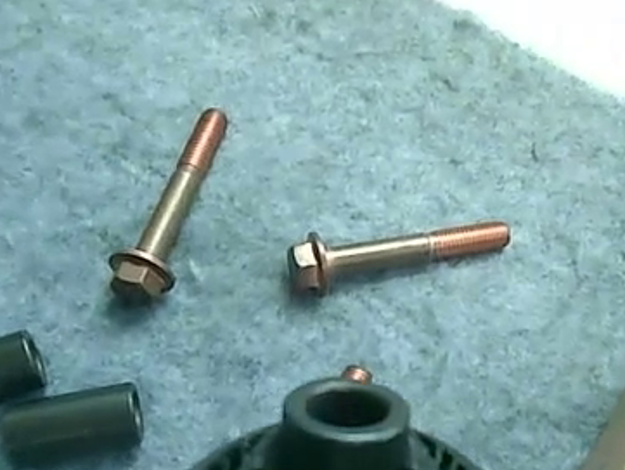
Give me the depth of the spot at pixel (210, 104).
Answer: 29.1 centimeters
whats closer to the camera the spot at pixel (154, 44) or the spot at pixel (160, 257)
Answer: the spot at pixel (160, 257)
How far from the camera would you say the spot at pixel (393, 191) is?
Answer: 27.7 centimeters
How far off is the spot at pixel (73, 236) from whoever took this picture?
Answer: 26.2 centimeters
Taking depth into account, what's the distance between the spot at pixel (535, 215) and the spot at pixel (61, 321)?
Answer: 16.3 centimeters
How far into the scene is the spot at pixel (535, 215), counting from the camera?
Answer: 27.5 centimeters
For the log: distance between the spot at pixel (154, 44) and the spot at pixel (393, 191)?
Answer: 10.5 centimeters
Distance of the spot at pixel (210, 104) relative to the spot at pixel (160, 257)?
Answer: 7.0 centimeters
